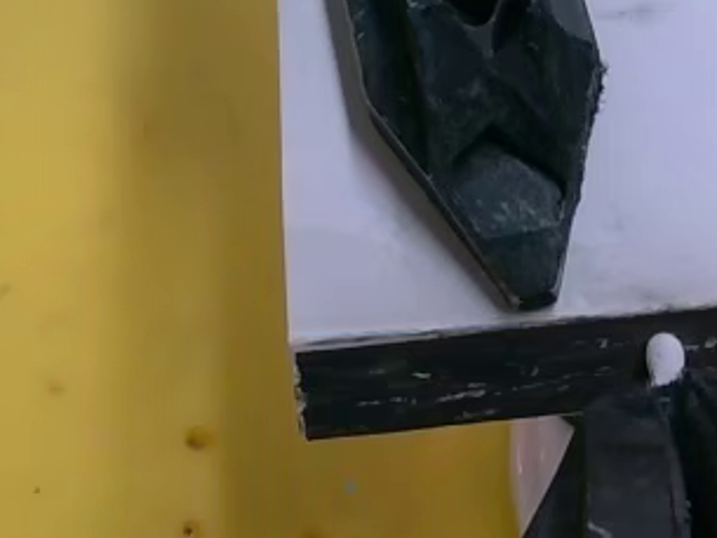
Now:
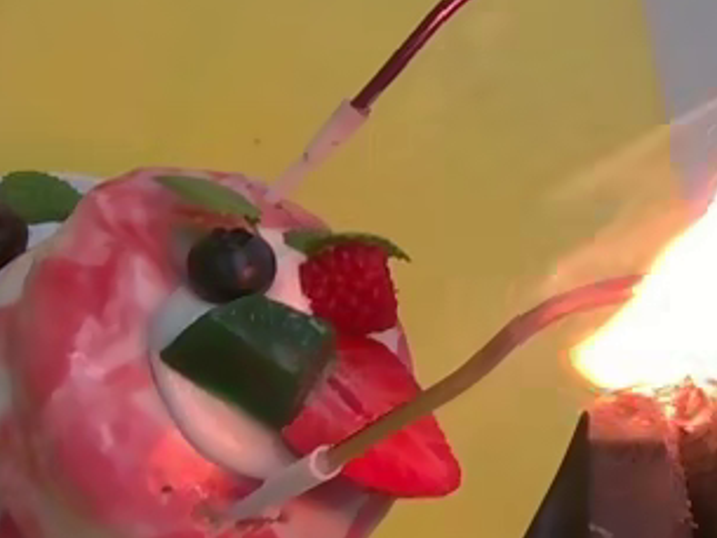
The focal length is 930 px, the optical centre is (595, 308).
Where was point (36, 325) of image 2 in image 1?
out of view
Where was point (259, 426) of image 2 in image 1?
out of view
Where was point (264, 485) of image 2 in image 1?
out of view
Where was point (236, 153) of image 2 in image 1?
out of view
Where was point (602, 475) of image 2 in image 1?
on the gripper
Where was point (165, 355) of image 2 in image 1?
out of view
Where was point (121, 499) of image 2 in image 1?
out of view
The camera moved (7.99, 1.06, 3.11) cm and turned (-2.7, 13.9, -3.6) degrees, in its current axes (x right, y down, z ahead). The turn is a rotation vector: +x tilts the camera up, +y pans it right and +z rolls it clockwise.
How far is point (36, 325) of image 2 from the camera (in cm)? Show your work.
Same point in image 1: out of view, so can't triangulate
Depth by eye: about 15.0 cm
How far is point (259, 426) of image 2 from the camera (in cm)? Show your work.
Same point in image 1: out of view, so can't triangulate
Depth by eye: about 15.9 cm
